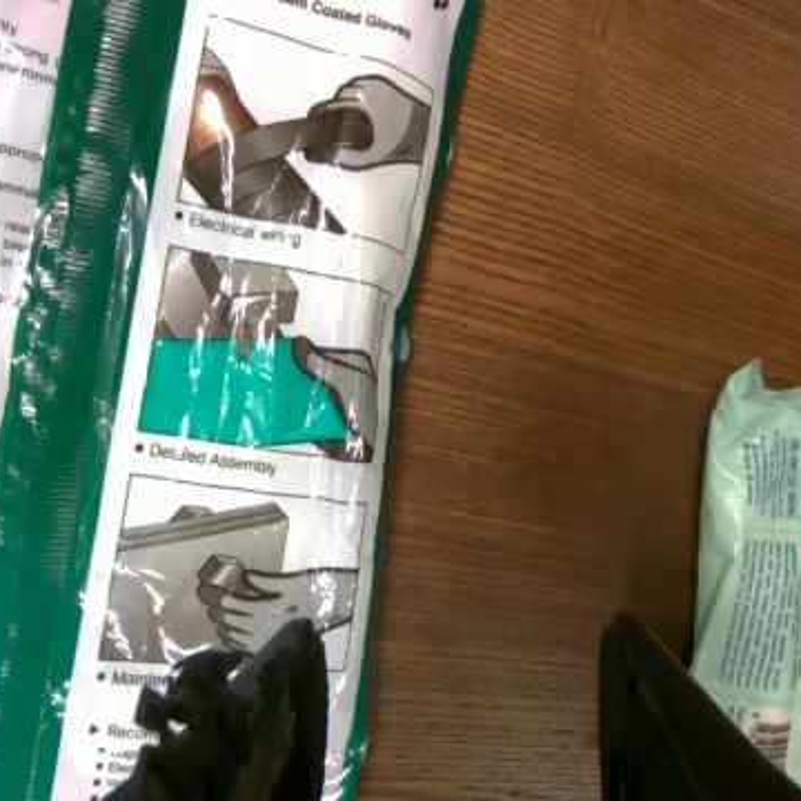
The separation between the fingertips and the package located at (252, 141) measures 11.2cm.
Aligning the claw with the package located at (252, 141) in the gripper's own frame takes 4.4cm left and 5.5cm up.
